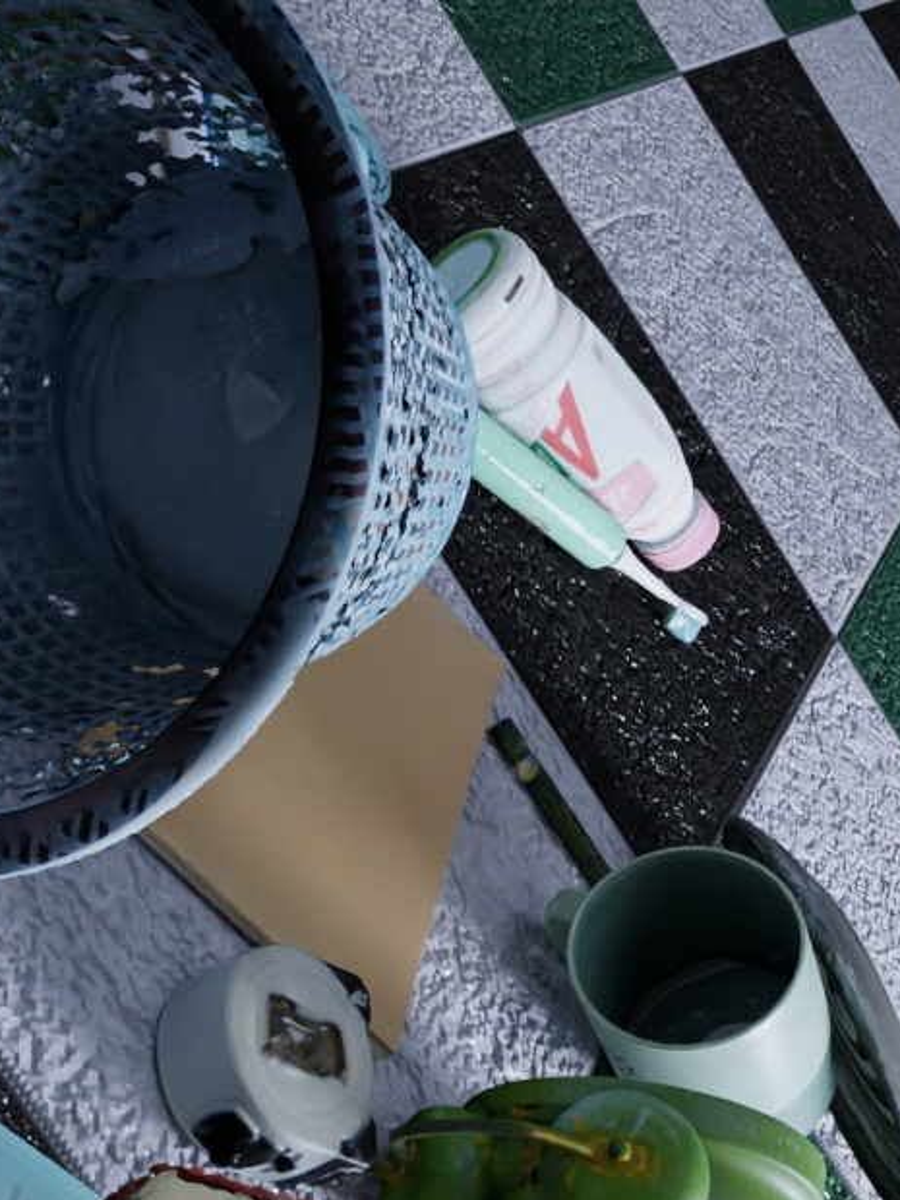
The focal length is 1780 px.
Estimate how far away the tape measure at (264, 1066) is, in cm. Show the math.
Opposite edges: (274, 945), (275, 1185)
Physical size ~ 7.1 cm
Size in pixels = sqrt((275 - 274)**2 + (1185 - 945)**2) = 240 px
Distance from the camera = focal length * physical size / size in pixels = 1780 * 7.1 / 240 = 52.7 cm
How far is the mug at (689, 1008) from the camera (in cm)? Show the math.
Opposite edges: (570, 987), (826, 987)
Physical size ~ 9.5 cm
Size in pixels = 826 - 570 = 256 px
Distance from the camera = focal length * physical size / size in pixels = 1780 * 9.5 / 256 = 66.1 cm
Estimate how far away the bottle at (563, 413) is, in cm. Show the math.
Opposite edges: (440, 252), (703, 557)
Physical size ~ 19.1 cm
Size in pixels = sqrt((703 - 440)**2 + (557 - 252)**2) = 403 px
Distance from the camera = focal length * physical size / size in pixels = 1780 * 19.1 / 403 = 84.4 cm
